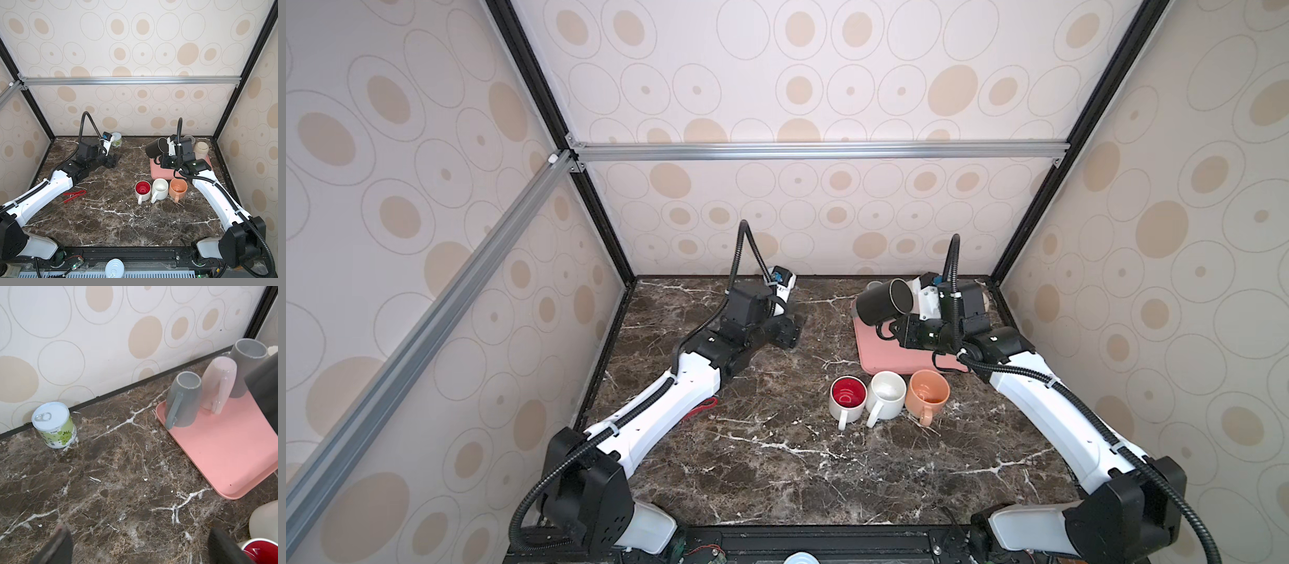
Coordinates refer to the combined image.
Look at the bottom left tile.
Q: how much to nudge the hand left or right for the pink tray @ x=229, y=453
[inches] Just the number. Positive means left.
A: -8.0
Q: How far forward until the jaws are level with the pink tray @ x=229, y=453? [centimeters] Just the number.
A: 28.6
